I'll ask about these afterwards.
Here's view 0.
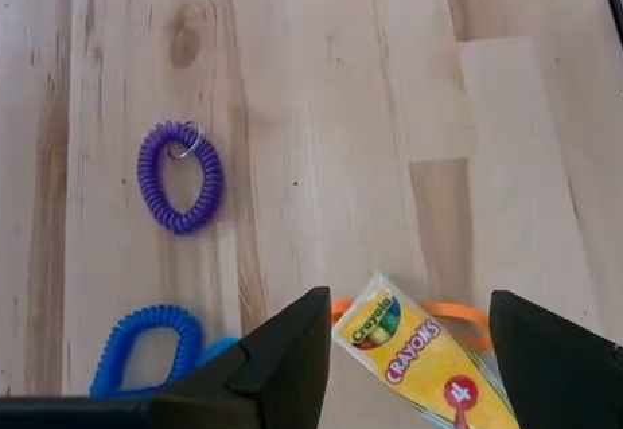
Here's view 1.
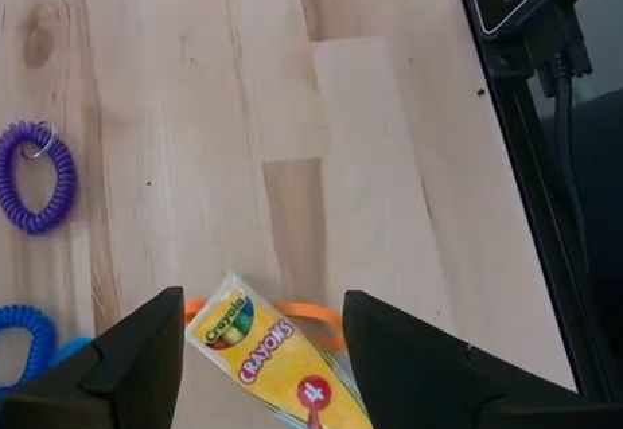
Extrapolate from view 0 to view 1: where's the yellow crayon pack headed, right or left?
Left

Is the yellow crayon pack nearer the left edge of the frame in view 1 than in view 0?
Yes

